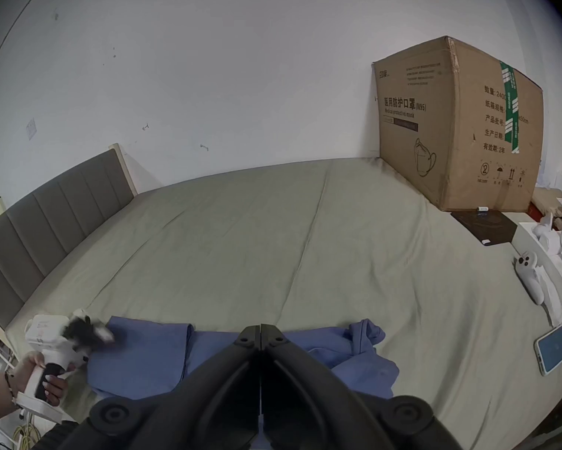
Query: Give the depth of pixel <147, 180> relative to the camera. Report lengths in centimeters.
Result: about 115.4 cm
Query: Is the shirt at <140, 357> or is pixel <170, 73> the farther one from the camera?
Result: pixel <170, 73>
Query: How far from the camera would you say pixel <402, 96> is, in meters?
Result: about 0.631 m
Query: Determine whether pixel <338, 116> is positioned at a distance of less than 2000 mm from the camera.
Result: yes
